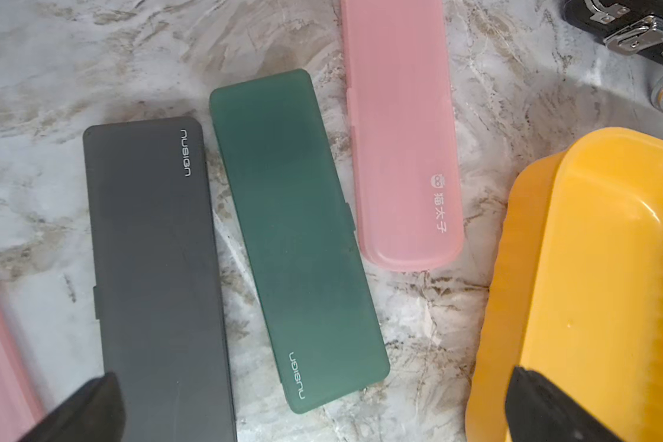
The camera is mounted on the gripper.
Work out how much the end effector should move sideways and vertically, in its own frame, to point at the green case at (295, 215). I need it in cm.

Go 1.2 cm left and 5.2 cm down.

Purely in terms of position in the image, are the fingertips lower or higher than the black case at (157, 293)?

In the image, the fingertips appear lower than the black case at (157, 293).

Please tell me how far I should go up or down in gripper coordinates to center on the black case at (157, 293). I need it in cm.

Move 7.9 cm down.

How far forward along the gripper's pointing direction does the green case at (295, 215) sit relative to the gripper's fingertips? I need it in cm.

Still 15.3 cm.

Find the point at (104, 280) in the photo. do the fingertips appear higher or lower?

In the photo, the fingertips appear lower than the point at (104, 280).

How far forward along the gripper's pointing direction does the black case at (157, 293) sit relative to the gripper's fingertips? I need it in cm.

Still 11.6 cm.

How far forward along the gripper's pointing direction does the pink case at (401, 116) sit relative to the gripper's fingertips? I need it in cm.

Still 20.6 cm.

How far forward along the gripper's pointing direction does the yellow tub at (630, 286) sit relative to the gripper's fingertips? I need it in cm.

Still 17.9 cm.

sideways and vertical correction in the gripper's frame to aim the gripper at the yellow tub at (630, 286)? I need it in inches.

Move 9.9 in right and 5.2 in down.

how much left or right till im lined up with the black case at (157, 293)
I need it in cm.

About 9.2 cm left, I think.

